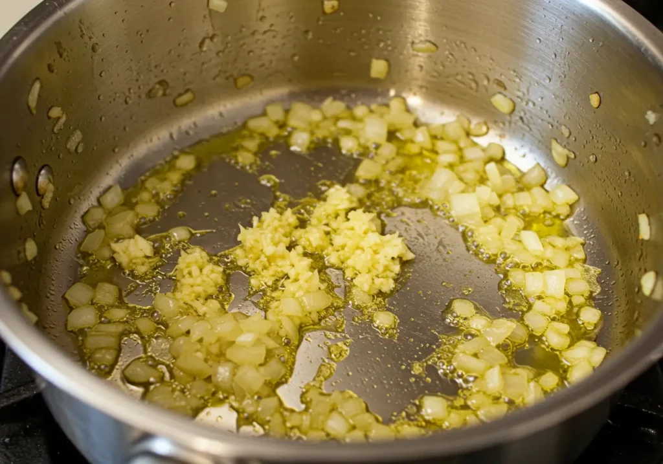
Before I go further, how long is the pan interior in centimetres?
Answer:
Roughly 21.0 cm
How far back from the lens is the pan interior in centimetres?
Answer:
Roughly 42.4 cm
